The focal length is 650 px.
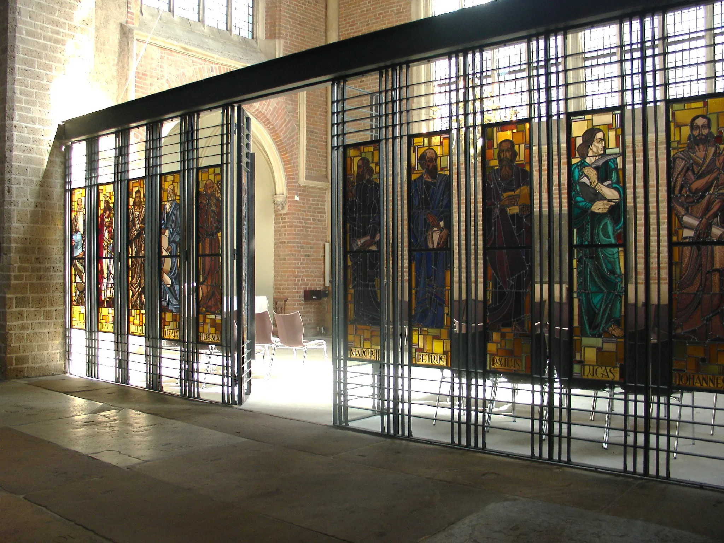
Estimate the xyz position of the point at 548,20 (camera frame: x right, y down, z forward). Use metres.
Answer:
(1.19, -1.61, 4.14)

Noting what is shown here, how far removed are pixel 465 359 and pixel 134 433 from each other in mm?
2697

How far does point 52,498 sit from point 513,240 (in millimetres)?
3293

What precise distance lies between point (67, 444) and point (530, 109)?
411 cm

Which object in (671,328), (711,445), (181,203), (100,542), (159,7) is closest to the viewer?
(100,542)

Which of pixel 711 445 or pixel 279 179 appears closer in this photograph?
pixel 711 445

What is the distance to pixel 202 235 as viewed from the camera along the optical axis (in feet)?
21.9

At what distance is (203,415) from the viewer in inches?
230

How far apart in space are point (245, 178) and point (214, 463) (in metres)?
3.24

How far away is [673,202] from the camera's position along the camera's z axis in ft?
12.6

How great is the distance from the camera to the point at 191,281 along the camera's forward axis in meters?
6.72

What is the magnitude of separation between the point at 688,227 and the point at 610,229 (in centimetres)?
45

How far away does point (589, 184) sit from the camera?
416 centimetres

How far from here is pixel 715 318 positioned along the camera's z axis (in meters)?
3.71

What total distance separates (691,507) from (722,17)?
850 centimetres

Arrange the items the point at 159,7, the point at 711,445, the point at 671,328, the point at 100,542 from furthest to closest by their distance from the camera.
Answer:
1. the point at 159,7
2. the point at 711,445
3. the point at 671,328
4. the point at 100,542

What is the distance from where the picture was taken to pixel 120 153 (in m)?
7.63

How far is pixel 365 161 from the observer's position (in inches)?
209

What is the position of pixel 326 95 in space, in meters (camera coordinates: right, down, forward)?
(-0.79, -3.92, 14.38)

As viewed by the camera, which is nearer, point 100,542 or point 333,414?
point 100,542

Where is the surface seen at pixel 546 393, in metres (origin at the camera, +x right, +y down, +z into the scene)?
(1.22, 0.80, 4.26)

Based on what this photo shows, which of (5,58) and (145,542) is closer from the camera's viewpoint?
(145,542)

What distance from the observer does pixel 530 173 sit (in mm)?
4379
